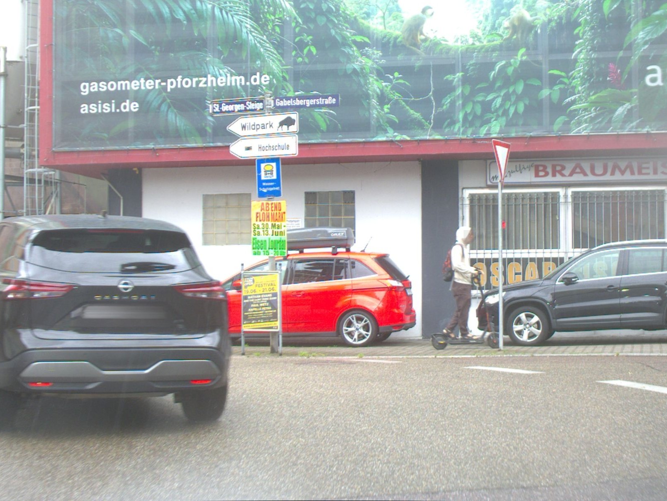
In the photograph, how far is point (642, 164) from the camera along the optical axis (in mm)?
25543

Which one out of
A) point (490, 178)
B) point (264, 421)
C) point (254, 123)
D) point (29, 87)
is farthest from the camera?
point (29, 87)

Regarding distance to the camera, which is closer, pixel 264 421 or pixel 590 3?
pixel 264 421

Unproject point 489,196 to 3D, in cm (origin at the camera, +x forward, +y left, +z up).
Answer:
(2620, -286, 98)

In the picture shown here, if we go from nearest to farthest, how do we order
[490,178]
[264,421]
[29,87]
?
1. [264,421]
2. [490,178]
3. [29,87]

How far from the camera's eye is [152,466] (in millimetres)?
9620

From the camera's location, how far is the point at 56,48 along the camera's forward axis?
27134mm

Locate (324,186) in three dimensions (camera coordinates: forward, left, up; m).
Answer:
(26.99, 0.17, 1.19)

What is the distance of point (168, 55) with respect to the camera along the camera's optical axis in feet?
87.3

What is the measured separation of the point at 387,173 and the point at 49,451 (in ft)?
57.8

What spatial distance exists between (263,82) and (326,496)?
18.6m

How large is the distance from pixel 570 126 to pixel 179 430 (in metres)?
16.2

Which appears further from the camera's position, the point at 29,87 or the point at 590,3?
the point at 29,87

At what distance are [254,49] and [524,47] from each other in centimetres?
493

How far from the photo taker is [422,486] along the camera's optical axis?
331 inches

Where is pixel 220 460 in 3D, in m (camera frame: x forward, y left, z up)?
(9.50, 0.75, -1.38)

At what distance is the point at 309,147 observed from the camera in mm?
22141

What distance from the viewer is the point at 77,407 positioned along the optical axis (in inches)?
380

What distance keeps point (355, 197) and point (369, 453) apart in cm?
1747

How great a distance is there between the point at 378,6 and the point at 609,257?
239 inches

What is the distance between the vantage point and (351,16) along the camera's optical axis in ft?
84.7

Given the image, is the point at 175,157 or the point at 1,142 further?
the point at 1,142

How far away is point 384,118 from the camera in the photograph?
1010 inches
